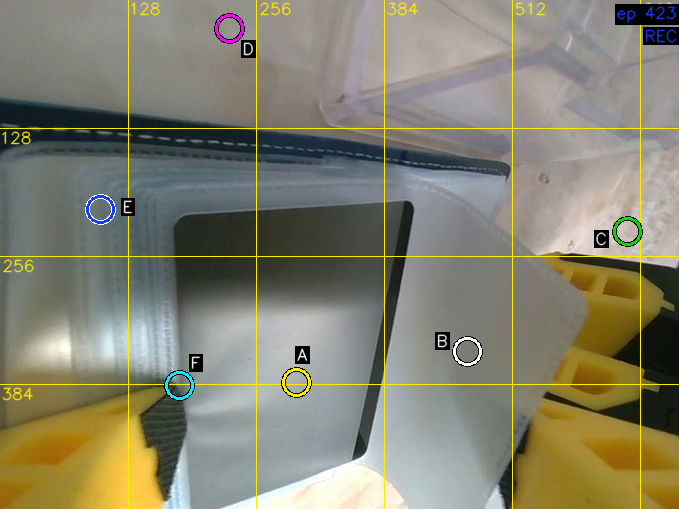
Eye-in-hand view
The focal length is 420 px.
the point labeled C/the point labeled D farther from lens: the point labeled C
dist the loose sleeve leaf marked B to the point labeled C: 0.296 metres
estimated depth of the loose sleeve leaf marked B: 0.094 metres
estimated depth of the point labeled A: 0.112 metres
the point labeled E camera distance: 0.068 metres
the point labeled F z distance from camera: 0.088 metres
